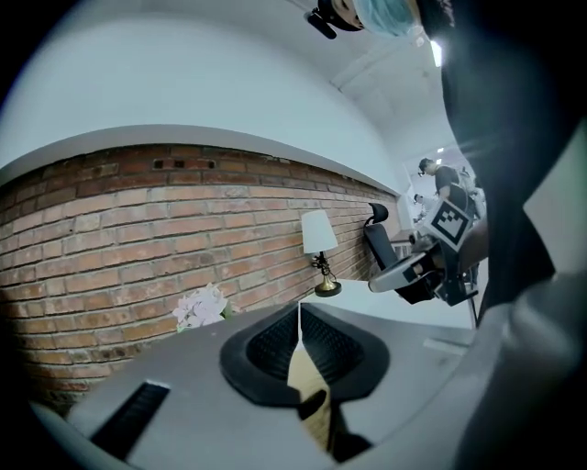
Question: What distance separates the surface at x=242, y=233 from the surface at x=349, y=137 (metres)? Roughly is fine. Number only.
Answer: 1.14

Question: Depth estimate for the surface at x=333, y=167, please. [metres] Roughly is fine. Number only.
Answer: 0.82

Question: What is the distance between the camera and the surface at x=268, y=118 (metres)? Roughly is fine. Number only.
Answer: 0.48

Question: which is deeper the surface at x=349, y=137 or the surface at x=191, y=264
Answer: surface at x=349, y=137

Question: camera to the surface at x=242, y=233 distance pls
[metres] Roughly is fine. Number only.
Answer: 0.51

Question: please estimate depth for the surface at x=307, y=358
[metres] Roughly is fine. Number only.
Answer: 0.27

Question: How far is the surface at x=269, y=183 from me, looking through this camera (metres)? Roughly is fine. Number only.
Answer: 0.61

